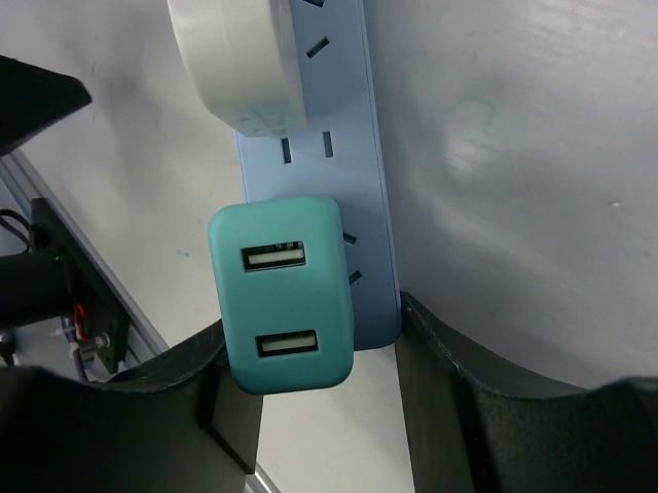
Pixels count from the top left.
Determine the length of the teal USB plug located at (x=278, y=251). Answer in m. Number only.
0.045
What's the grasp width for the teal USB plug located at (x=278, y=251)? Answer in m. Number only.
0.030
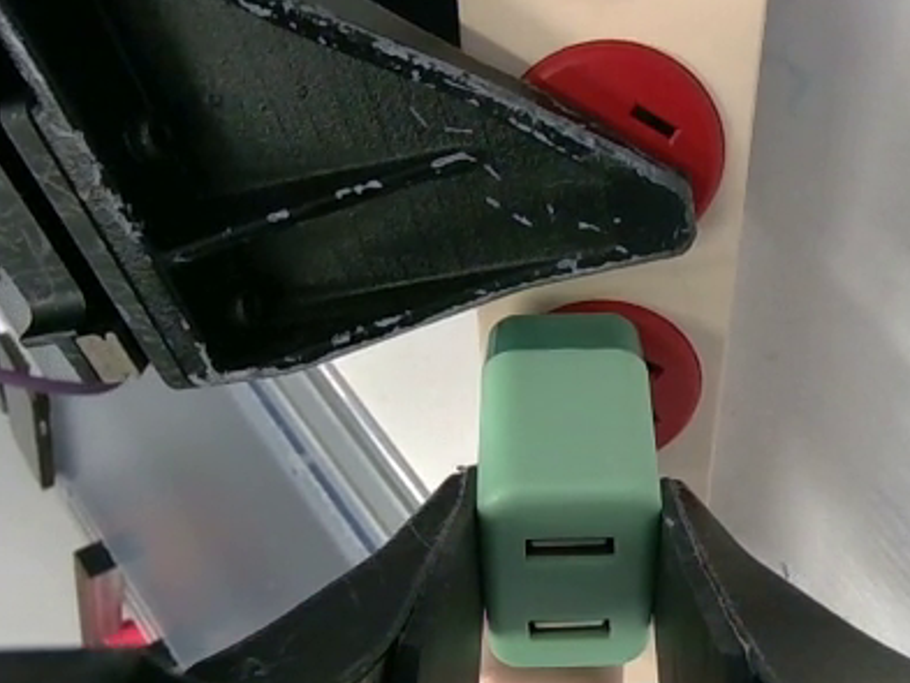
Determine the length of the green plug located at (x=570, y=473). Answer in m. Number only.
0.056
What's the grasp width for the green plug located at (x=570, y=473)? Answer in m. Number only.
0.025
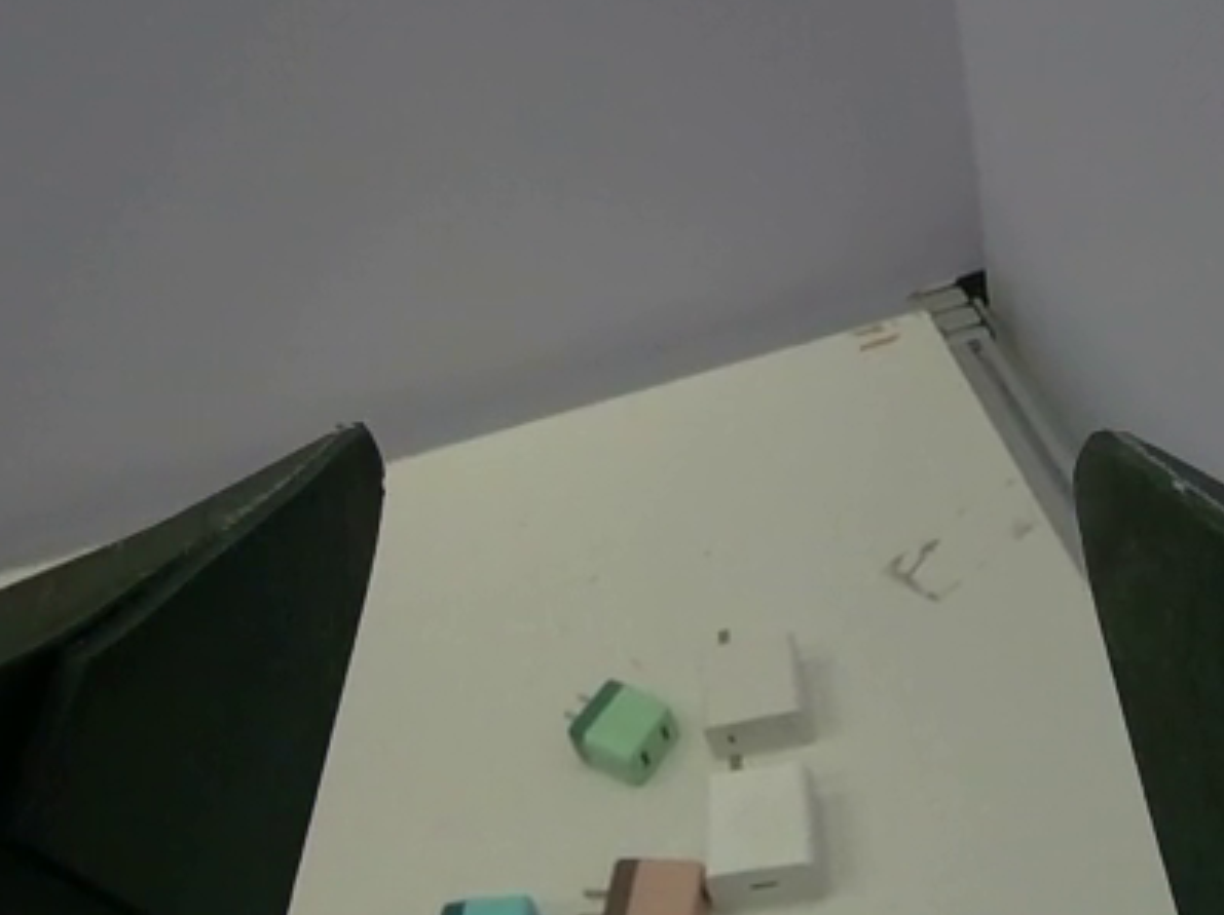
What's the grasp width for the white plug located at (x=763, y=842)? Answer in m. Number only.
0.053
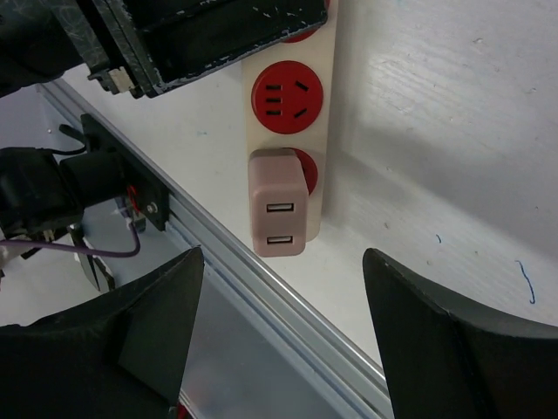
What's the grasp width for the plug located at (x=277, y=185)? Answer in m. Number only.
0.027
